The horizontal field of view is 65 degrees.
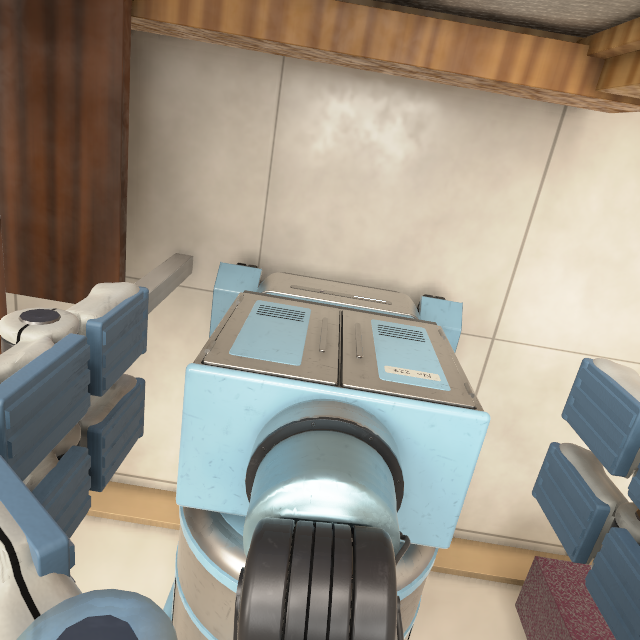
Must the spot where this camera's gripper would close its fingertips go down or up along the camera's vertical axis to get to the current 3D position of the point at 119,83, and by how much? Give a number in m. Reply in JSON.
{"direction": "up", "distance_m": 0.388}

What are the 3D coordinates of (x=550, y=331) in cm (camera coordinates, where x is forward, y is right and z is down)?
(123.7, 56.6, 2.8)

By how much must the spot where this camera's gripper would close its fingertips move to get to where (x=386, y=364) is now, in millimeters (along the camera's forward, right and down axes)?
(594, 88, 43)

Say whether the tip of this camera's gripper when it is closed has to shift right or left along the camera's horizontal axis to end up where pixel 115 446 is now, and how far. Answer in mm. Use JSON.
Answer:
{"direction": "left", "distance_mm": 62}

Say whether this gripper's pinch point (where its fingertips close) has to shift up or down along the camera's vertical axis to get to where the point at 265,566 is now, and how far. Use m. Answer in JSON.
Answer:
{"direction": "down", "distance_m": 0.191}

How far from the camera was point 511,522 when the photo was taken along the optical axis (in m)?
1.449

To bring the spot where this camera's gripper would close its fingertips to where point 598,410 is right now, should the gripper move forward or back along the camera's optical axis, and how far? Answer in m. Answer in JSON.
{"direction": "back", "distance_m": 0.019}

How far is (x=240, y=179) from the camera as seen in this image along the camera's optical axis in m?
1.143

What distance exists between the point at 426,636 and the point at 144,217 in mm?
1190

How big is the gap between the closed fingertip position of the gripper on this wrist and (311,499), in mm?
400

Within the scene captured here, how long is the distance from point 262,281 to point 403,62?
1.738 ft

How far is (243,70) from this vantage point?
41.85 inches

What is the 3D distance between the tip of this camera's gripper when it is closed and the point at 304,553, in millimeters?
354

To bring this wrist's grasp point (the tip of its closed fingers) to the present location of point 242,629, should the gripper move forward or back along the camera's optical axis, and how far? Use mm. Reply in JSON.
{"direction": "forward", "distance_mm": 271}

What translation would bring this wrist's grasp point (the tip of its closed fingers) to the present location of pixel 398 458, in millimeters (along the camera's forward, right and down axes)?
(476, 87, 149)

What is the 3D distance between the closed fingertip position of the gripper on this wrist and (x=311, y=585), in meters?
0.347

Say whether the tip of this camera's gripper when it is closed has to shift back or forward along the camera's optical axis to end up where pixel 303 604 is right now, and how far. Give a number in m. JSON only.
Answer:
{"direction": "forward", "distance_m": 0.274}

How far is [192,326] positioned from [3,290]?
80.7cm

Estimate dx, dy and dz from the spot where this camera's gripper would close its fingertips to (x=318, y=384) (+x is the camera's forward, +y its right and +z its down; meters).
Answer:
(0.504, -0.012, 0.061)

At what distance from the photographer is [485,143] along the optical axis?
3.581 feet
